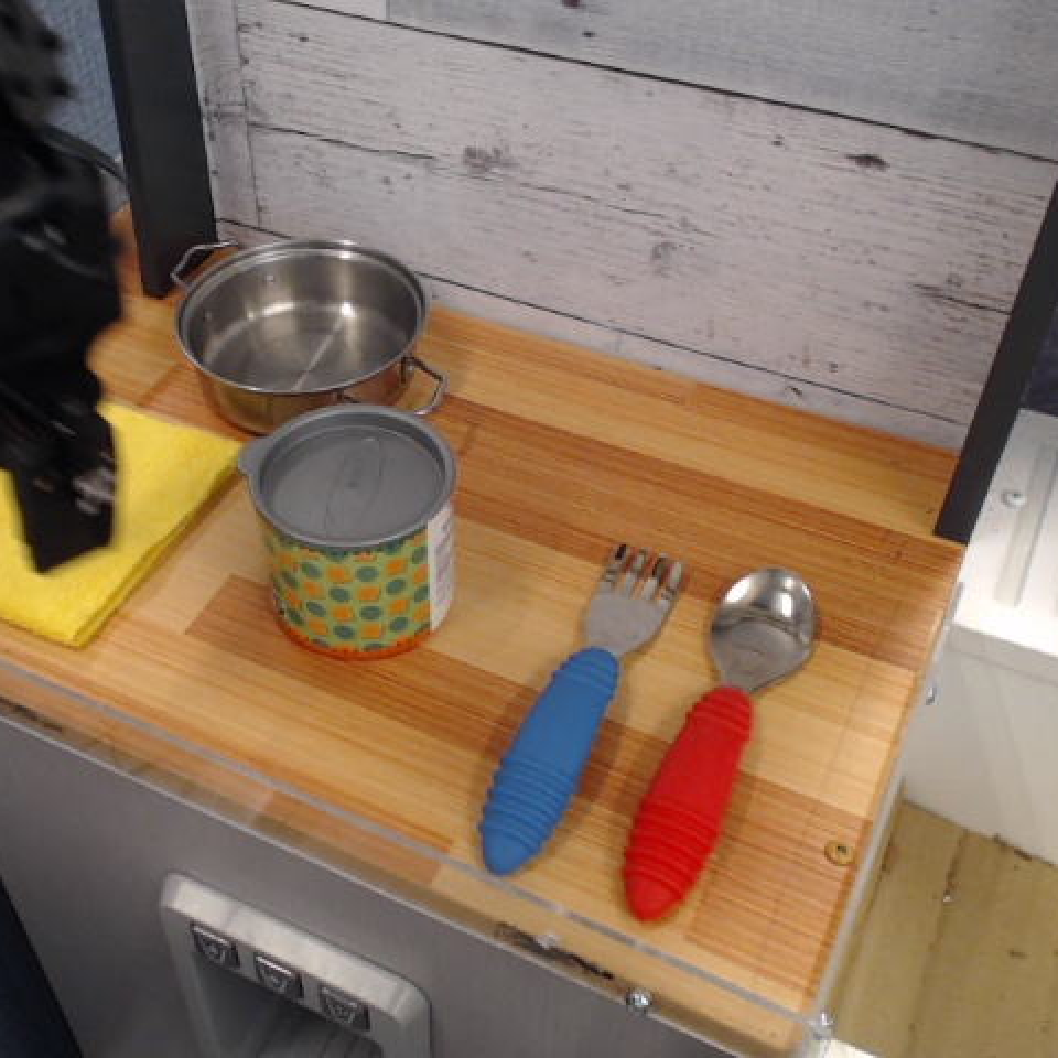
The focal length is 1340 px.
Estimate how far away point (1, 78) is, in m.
0.317
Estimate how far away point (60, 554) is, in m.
0.391
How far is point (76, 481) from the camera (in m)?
0.356
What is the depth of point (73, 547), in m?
0.393
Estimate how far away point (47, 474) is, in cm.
36.1
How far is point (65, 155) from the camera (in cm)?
35.5
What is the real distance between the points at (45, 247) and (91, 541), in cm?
8.8
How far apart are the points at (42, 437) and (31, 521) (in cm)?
2.8
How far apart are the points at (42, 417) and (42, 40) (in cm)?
9.5
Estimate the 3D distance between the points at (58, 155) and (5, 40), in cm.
4.5
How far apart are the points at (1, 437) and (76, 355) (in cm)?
8.1
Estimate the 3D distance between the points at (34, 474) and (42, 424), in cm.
1.4
